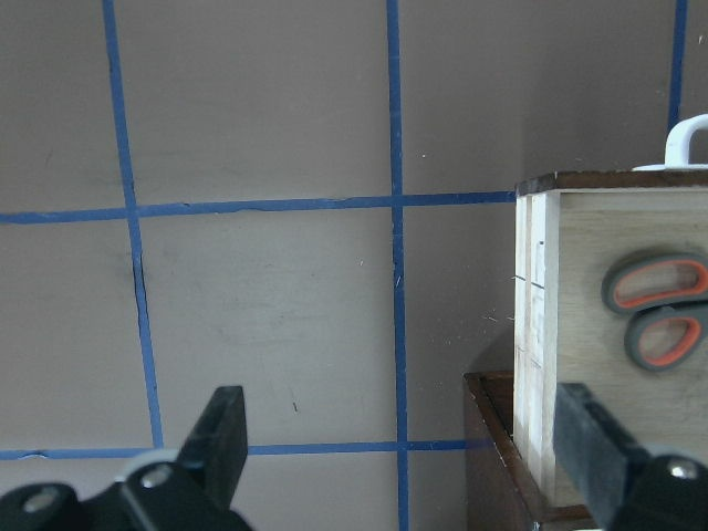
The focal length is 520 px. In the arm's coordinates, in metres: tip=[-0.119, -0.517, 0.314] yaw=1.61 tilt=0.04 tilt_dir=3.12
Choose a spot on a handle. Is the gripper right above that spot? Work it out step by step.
Handle: pixel (662, 336)
Where the gripper would land: (382, 249)
Offset right in the image ≈ 0.185 m
Offset up in the image ≈ -0.045 m
Image right, in the arm's axes = (cos(yaw), sin(yaw)) = (cos(1.61), sin(1.61)) = (-0.039, 0.999)
Image up, in the arm's axes = (-sin(yaw), cos(yaw)) = (-0.999, -0.039)
Move = offset right × image right + offset up × image up = 0.185 × (-0.039, 0.999) + (-0.045) × (-0.999, -0.039) = (0.038, 0.187) m
Target = tip + move = (-0.119, -0.517) + (0.038, 0.187) = (-0.081, -0.330) m
Distance to move = √(0.038² + 0.187²) = 0.191 m
Lined up (within 0.02 m)? 0.191 ≥ 0.02, so no
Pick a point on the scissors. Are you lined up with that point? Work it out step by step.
Scissors: pixel (662, 288)
Where the gripper would land: (382, 249)
Offset right in the image ≈ 0.185 m
Offset up in the image ≈ -0.012 m
Image right, in the arm's axes = (cos(yaw), sin(yaw)) = (cos(1.61), sin(1.61)) = (-0.039, 0.999)
Image up, in the arm's axes = (-sin(yaw), cos(yaw)) = (-0.999, -0.039)
Move = offset right × image right + offset up × image up = 0.185 × (-0.039, 0.999) + (-0.012) × (-0.999, -0.039) = (0.005, 0.185) m
Target = tip + move = (-0.119, -0.517) + (0.005, 0.185) = (-0.114, -0.332) m
Distance to move = √(0.005² + 0.185²) = 0.185 m
Lined up (within 0.02 m)? 0.185 ≥ 0.02, so no
